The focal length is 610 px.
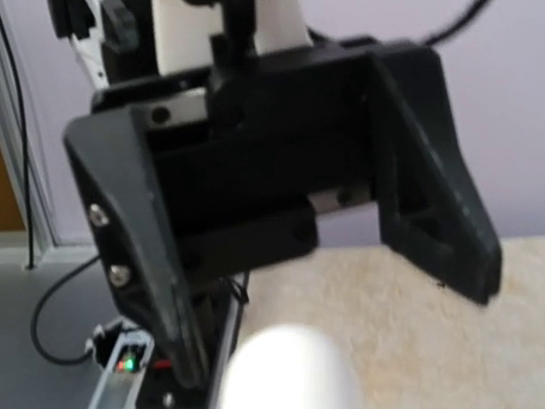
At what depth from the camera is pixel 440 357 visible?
584mm

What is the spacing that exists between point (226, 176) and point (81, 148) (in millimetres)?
49

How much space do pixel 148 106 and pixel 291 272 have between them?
0.570 metres

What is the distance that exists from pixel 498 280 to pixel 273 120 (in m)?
0.084

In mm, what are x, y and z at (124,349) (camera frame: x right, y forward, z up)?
(-159, 646, -157)

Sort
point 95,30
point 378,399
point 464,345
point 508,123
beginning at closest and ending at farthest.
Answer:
1. point 95,30
2. point 378,399
3. point 464,345
4. point 508,123

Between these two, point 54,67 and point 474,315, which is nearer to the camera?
point 474,315

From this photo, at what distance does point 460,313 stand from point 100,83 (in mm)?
432

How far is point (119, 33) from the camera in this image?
323mm

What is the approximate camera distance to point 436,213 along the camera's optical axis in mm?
150

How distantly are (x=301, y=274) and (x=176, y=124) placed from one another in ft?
1.841

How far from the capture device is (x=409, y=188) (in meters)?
0.174

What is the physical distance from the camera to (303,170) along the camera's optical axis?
0.645ft

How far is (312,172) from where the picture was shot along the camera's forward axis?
19.8cm

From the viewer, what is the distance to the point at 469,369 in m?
0.565

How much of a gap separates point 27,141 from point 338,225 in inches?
16.14

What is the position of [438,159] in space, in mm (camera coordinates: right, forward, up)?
(41, 148, 11)

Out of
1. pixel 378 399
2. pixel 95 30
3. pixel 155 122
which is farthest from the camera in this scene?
pixel 378 399

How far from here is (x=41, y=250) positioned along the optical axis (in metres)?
0.826

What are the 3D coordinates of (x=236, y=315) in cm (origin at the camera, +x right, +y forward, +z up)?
(-4.0, 67.1, -12.2)

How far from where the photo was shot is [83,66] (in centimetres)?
54.5

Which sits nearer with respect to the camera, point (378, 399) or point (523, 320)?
point (378, 399)

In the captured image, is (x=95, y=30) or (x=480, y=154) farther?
(x=480, y=154)
